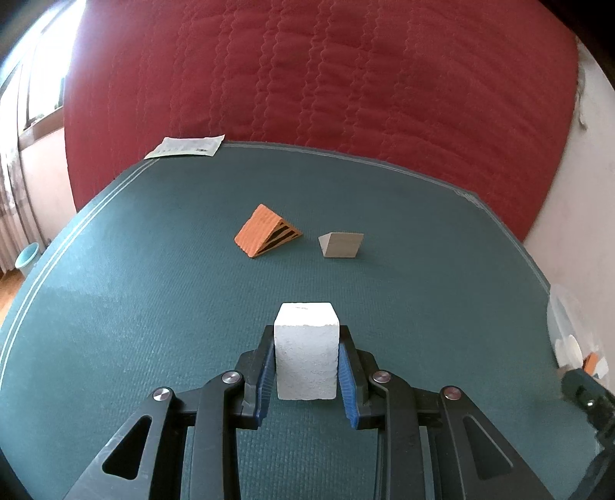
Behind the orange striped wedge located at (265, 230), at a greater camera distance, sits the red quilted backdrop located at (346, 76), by eighteen centimetres.
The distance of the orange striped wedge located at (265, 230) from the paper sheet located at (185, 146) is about thirty-three centimetres.
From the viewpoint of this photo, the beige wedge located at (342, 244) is twenty centimetres away.
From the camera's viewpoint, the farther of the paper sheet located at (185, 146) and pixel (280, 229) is the paper sheet located at (185, 146).
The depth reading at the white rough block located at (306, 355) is ten centimetres.
